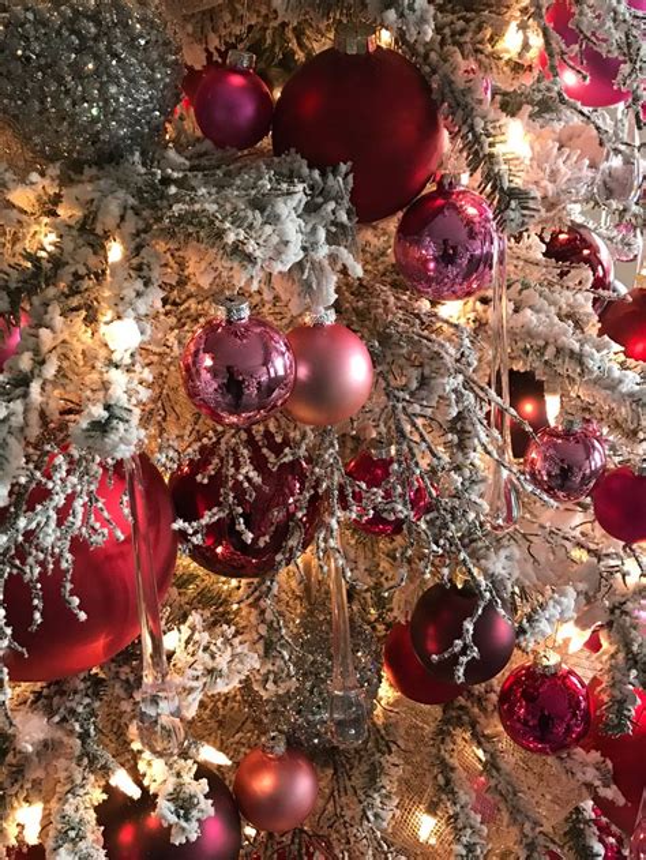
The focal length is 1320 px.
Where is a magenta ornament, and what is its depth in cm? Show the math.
Location: (237, 367)
Edge pixels: (235, 300), (241, 425)
Size in the image = √((241 - 235)² + (425 - 300)²) = 125 px
Physical size ≈ 7.2 cm
Depth = focal length × physical size / size in the image = 1320 × 7.2 / 125 = 76.0 cm
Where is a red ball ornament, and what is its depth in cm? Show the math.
Location: (363, 120)
Edge pixels: (315, 56), (417, 194)
Size in the image = √((417 - 315)² + (194 - 56)²) = 172 px
Physical size ≈ 10.4 cm
Depth = focal length × physical size / size in the image = 1320 × 10.4 / 172 = 79.8 cm
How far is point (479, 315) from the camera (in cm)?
95.5
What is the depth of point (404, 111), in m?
0.796
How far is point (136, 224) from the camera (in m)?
0.755
